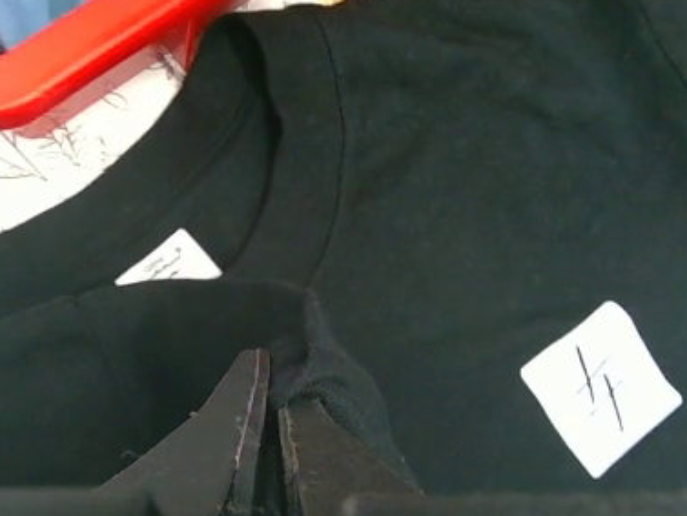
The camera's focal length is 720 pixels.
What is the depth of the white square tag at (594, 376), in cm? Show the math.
Real size ≈ 4.9 cm
Endpoints: (563, 336), (642, 437)
Size in the image = sqrt((642 - 563)^2 + (437 - 336)^2) = 128 px
Depth = focal length * real size / size in the image = 720 * 4.9 / 128 = 27.6 cm
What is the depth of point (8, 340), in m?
0.229
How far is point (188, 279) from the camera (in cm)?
24.1
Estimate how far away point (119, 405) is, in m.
0.232
